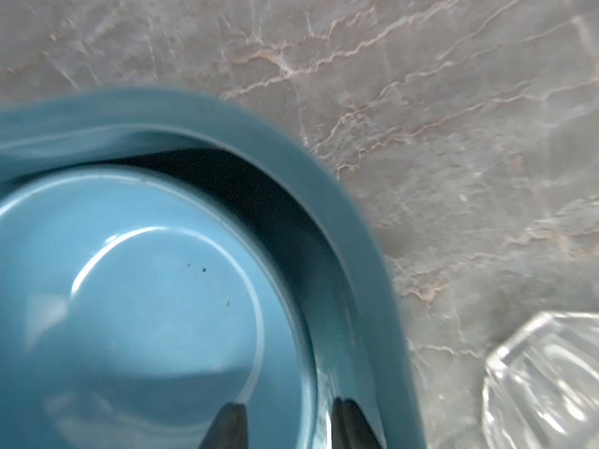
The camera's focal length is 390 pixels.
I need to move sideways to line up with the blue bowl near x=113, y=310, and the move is 6.3 cm to the left.
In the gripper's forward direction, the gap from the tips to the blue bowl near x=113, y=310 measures 5.1 cm.
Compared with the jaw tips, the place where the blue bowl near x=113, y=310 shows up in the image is higher.
